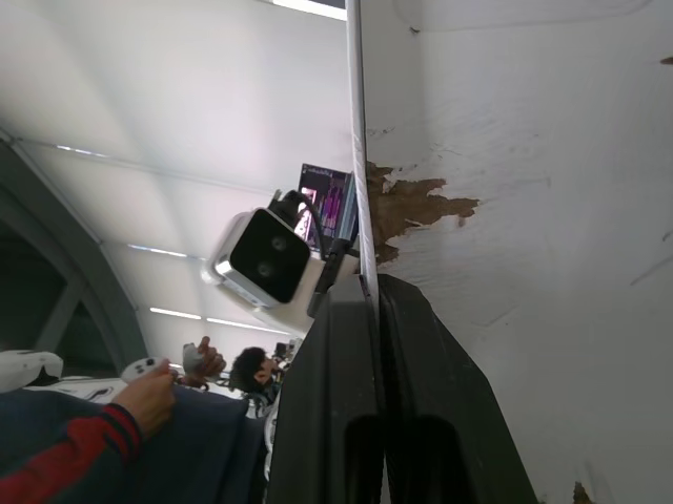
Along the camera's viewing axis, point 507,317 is 11.5 cm out.
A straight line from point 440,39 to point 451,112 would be 3.0 cm long.
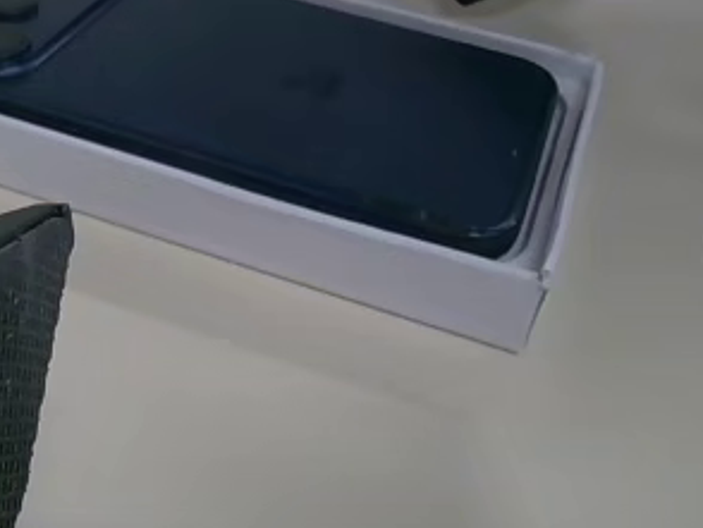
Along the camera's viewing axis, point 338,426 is 17.1 cm out.
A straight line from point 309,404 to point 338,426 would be 0.7 cm long.
